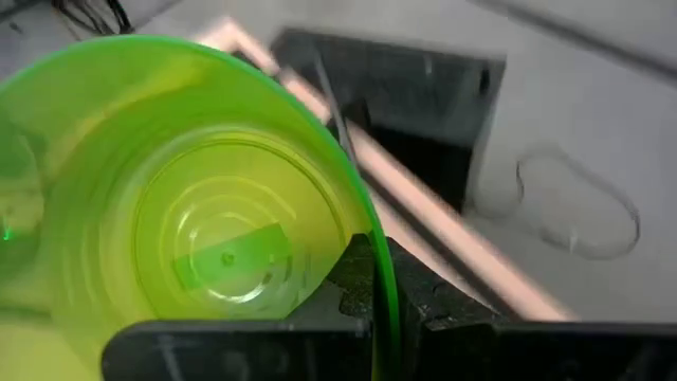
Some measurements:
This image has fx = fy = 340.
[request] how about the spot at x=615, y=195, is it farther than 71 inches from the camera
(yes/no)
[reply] No.
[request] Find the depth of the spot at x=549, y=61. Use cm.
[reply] Approximately 138.0 centimeters.
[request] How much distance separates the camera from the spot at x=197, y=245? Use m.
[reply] Approximately 0.146 meters.
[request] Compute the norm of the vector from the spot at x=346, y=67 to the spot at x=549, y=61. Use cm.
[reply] Approximately 103.3 centimeters.
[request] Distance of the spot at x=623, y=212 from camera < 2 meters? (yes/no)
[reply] Yes.
